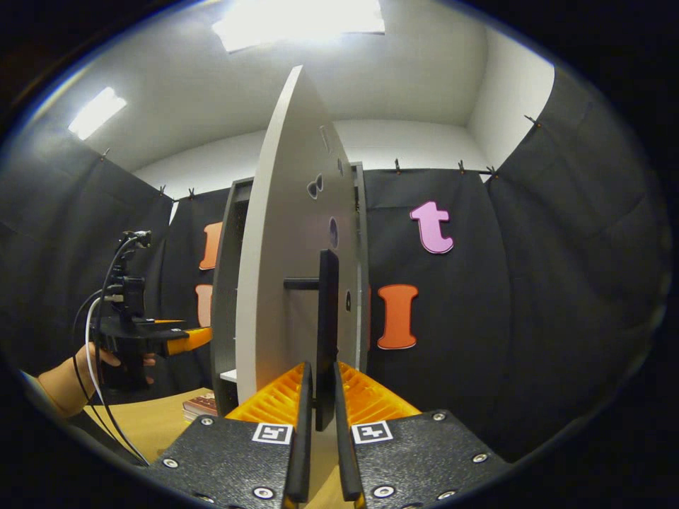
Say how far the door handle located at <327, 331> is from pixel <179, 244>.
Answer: 1.148 m
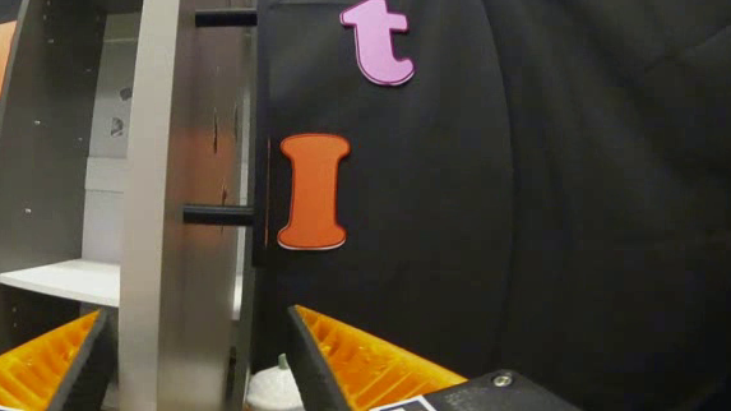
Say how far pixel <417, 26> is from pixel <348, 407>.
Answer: 0.909 m
